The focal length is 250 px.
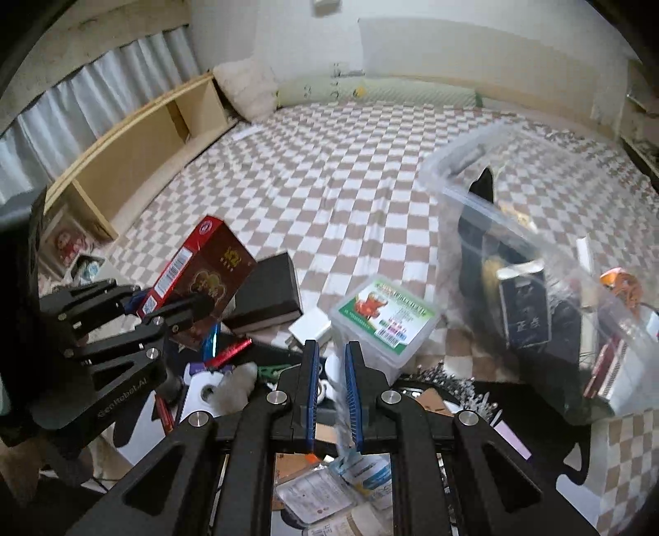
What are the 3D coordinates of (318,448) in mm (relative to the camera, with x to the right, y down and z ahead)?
(-14, 181, 238)

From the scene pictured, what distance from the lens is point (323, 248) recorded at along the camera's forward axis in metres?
0.441

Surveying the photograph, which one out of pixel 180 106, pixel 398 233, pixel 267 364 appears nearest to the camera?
pixel 267 364

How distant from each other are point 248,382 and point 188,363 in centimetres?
13.2

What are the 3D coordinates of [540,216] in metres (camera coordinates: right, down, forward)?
(0.438, -0.140, 0.384)

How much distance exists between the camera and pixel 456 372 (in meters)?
0.274

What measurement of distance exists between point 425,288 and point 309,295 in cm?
17.5

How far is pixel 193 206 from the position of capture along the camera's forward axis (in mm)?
602

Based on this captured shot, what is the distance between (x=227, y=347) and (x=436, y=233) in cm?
38.9

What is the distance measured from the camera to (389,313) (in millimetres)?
264

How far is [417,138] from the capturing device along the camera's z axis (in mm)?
624

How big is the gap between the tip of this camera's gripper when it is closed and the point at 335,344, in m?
0.183

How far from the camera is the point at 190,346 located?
0.529 feet

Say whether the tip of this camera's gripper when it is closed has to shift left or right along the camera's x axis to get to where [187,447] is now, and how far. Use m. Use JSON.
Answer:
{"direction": "left", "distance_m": 0.041}

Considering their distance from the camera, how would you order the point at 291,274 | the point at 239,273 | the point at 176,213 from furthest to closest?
the point at 176,213 > the point at 291,274 > the point at 239,273

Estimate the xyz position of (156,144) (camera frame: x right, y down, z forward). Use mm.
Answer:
(-766, -608, 794)

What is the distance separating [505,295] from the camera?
0.749ft

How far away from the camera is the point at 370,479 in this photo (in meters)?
0.196

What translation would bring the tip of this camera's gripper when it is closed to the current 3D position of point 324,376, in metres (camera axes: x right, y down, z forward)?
(-0.009, 0.076, 0.164)

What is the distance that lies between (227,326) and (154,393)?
17.8 centimetres

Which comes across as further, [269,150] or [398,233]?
[269,150]

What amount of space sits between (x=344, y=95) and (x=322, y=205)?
0.734m

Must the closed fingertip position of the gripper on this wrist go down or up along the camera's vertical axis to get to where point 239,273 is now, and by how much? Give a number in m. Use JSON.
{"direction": "up", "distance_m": 0.044}

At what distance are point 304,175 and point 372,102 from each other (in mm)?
577

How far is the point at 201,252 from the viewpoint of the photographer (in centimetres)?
14.8

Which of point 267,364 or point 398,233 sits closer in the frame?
point 267,364

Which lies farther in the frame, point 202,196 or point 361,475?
point 202,196
